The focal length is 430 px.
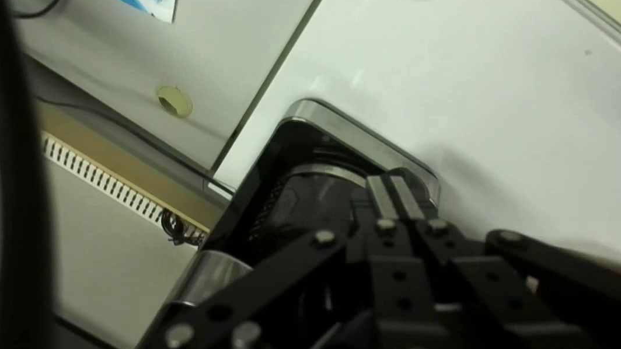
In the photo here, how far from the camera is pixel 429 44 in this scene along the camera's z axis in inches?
17.03

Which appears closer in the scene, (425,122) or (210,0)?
(425,122)

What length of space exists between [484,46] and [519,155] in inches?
5.23

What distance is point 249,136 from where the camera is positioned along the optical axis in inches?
24.62

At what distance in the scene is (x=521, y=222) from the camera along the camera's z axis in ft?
1.69

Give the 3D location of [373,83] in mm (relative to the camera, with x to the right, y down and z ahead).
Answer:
(72, -104, 489)

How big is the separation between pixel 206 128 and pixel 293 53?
377mm

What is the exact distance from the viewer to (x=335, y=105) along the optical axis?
0.53 m

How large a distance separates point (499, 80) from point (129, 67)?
2.136 ft

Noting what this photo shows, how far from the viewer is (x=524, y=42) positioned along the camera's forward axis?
1.307ft

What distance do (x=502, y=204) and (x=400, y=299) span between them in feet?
1.53

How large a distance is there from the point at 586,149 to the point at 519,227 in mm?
123

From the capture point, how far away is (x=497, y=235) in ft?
0.41

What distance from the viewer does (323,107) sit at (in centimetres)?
52.4

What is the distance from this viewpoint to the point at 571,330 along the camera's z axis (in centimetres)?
8.1

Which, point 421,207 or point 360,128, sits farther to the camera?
point 360,128

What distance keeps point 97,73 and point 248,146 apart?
41.2 centimetres

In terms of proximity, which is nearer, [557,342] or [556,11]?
[557,342]

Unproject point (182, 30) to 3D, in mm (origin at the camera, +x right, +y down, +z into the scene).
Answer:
(-211, -238, 697)

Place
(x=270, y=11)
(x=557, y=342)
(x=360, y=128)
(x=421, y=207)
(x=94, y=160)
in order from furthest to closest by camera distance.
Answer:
(x=94, y=160)
(x=270, y=11)
(x=360, y=128)
(x=421, y=207)
(x=557, y=342)

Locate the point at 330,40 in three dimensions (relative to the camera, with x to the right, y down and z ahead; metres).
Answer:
(0.023, -0.150, 0.474)

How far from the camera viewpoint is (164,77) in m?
0.78

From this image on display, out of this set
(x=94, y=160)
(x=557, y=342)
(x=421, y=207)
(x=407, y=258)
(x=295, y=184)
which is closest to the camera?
(x=557, y=342)
